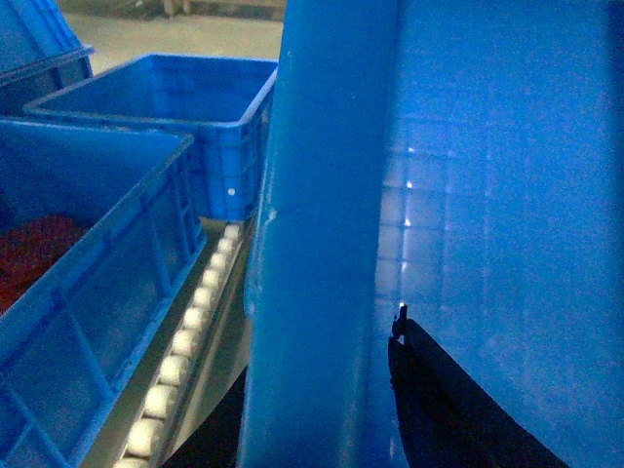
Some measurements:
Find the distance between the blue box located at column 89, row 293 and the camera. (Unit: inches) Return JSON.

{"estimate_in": 13}

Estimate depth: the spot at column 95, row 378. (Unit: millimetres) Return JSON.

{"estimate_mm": 353}

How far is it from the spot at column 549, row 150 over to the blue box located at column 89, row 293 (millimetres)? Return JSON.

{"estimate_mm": 357}

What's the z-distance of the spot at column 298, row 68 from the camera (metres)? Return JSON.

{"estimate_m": 0.07}

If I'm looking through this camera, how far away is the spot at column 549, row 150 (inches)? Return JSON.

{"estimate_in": 9}

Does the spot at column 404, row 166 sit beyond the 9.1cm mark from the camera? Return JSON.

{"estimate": true}

